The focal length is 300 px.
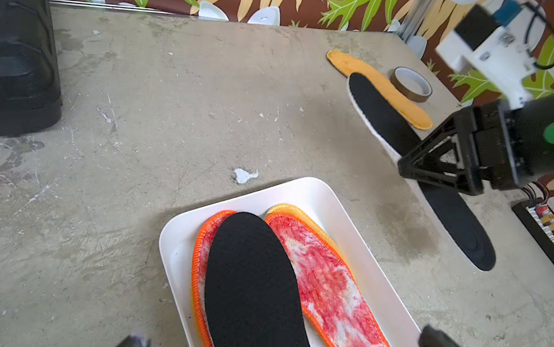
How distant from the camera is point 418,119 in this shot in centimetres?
54.3

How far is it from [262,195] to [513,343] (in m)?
0.33

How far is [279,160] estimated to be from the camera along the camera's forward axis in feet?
1.30

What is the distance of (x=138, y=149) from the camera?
0.34 meters

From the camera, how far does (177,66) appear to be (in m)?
0.45

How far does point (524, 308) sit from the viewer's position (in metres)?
0.37

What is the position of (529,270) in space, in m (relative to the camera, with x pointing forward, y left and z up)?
(0.408, -0.358, -0.129)

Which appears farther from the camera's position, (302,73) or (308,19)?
(308,19)

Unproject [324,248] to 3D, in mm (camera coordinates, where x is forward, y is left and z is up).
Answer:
(317, -51, -75)

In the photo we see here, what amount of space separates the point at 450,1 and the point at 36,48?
825 millimetres

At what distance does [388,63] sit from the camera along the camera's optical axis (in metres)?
0.66

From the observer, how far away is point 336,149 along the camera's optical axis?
1.448 feet

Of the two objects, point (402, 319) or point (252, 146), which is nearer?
point (402, 319)

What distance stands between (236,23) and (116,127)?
1.048 ft

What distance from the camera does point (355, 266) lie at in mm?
318

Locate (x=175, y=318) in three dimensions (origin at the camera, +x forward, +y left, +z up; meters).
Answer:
(0.257, 0.086, -0.115)

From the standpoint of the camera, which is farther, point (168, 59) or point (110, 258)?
point (168, 59)

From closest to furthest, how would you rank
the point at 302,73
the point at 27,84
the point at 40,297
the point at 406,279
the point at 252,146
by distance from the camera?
the point at 40,297, the point at 27,84, the point at 406,279, the point at 252,146, the point at 302,73

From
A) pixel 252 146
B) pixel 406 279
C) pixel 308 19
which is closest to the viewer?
pixel 406 279

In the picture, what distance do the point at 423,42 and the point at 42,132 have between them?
0.85m

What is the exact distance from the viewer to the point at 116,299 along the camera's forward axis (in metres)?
0.25

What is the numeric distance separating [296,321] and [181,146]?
0.23m

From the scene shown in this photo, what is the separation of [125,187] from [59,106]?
0.306 feet
